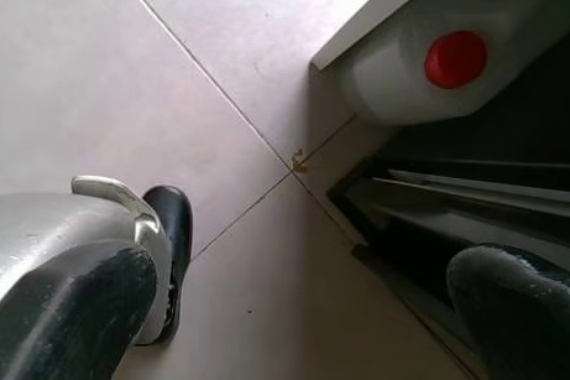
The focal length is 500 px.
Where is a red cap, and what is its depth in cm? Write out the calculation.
Position in the image: (476, 47)
Opposite edges: (424, 60), (486, 60)
Size in the image = 486 − 424 = 62 px
True size ≈ 4.7 cm
Distance from the camera = focal length × true size / size in the image = 500 × 4.7 / 62 = 37.9 cm
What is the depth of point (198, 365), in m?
0.654
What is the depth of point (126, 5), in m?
0.587
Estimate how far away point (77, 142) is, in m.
0.605
